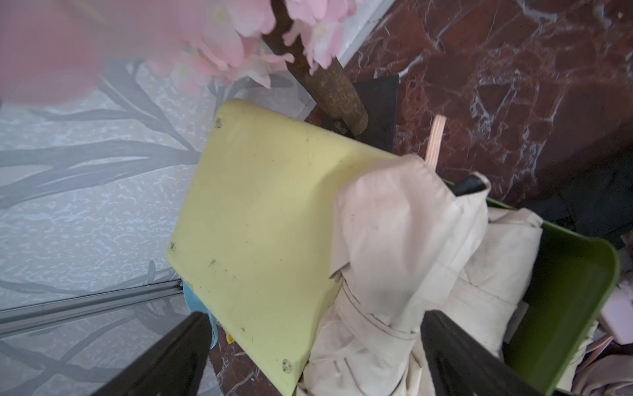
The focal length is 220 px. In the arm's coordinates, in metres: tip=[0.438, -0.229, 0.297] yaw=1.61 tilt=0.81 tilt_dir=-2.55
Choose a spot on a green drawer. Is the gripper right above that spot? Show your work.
Green drawer: pixel (564, 290)
Going straight down, the gripper lands at: (351, 299)
Error right in the image ≈ 0.117 m
Error up in the image ≈ 0.003 m
Image right, in the arm's axes = (cos(yaw), sin(yaw)) = (cos(1.61), sin(1.61)) = (-0.039, 0.999)
Image up, in the arm's axes = (-sin(yaw), cos(yaw)) = (-0.999, -0.039)
Move = error right · image right + error up · image up = 0.117 · (-0.039, 0.999) + 0.003 · (-0.999, -0.039) = (-0.008, 0.117) m
Goal = tip + move = (0.438, -0.229) + (-0.008, 0.117) = (0.430, -0.112) m
Length of the move = √((-0.008)² + 0.117²) = 0.117 m
Lined up (within 0.02 m)? 0.117 ≥ 0.02, so no
